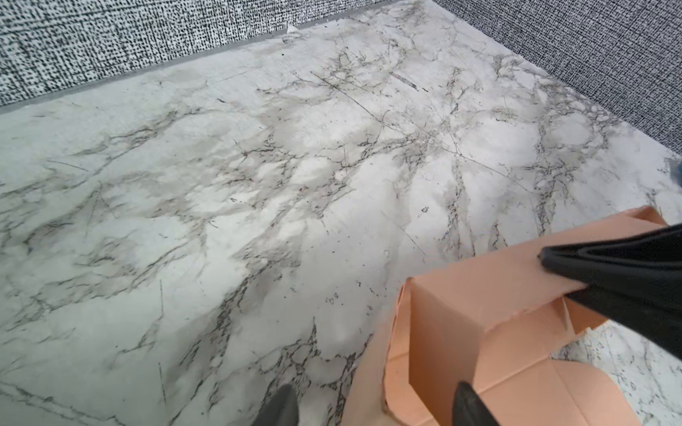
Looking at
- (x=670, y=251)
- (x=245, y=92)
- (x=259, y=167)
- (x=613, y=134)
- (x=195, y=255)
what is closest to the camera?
(x=670, y=251)

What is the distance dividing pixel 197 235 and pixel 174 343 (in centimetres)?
7.0

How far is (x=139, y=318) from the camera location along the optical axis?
0.192 meters

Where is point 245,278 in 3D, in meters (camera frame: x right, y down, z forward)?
(-0.063, 0.042, 0.217)

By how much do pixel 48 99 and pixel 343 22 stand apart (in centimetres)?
35.1

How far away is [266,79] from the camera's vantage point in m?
0.346

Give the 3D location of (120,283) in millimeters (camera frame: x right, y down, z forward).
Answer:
(-133, 41, 202)

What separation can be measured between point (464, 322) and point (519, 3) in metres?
0.697

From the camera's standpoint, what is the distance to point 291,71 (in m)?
0.364

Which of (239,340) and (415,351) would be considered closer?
(415,351)

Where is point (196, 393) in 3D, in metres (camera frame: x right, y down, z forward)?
(-0.077, 0.092, 0.174)

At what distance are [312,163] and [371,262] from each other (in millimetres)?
105

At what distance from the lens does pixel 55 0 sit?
0.286m

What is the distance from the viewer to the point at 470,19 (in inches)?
25.00

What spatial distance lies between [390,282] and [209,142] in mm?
190

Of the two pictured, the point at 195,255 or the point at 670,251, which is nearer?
the point at 670,251

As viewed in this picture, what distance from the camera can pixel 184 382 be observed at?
176 mm

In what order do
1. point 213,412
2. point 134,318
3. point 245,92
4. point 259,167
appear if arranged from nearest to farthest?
point 213,412
point 134,318
point 259,167
point 245,92

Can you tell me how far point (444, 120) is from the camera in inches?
14.65

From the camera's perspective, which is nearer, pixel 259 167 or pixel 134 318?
pixel 134 318

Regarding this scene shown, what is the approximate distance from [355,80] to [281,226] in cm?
21.8

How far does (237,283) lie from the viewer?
214 mm

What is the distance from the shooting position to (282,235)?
241mm
